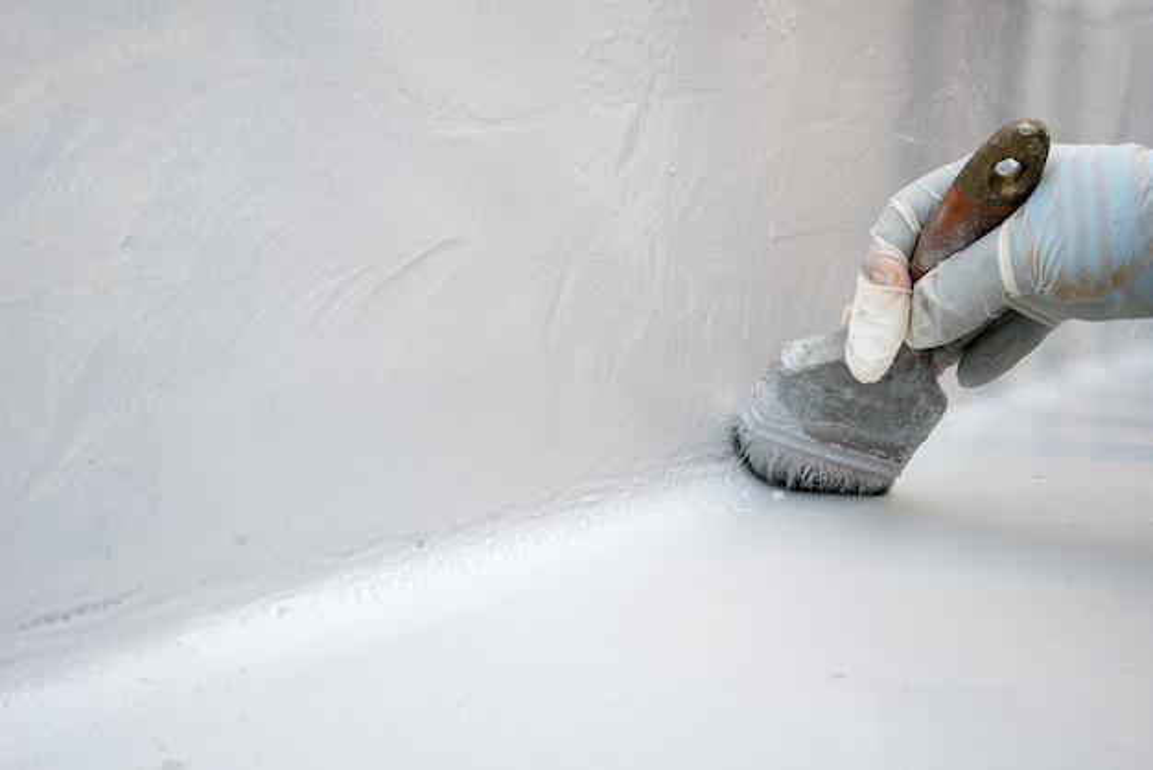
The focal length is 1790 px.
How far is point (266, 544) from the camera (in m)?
0.59
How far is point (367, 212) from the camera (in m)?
0.61
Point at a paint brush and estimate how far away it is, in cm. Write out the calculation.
Pixel: (908, 395)
Opposite edges: (787, 487), (1037, 122)
Apparent size = √((1037 − 787)² + (487 − 122)²) = 442 px
Actual size ≈ 18.0 cm
Depth = focal length × actual size / apparent size = 1790 × 18.0 / 442 = 72.9 cm
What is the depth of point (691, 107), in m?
0.72
